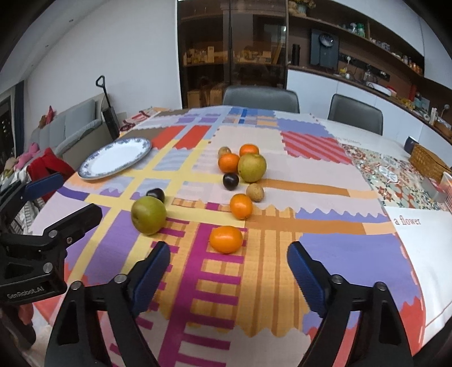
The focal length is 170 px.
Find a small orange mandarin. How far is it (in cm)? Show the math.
Pixel: (226, 239)
Edge pixels: (209, 237), (242, 241)
Size in the image = sqrt((242 - 209)^2 + (241 - 237)^2) = 33 px
Physical size: about 3.7 cm
Distance from the camera = focal length * physical size / size in the image = 170 * 3.7 / 33 = 19.1 cm
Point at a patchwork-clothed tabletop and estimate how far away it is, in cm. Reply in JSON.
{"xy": [282, 175], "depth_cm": 31.3}
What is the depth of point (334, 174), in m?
0.318
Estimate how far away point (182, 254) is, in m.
0.193
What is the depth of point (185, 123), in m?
0.557
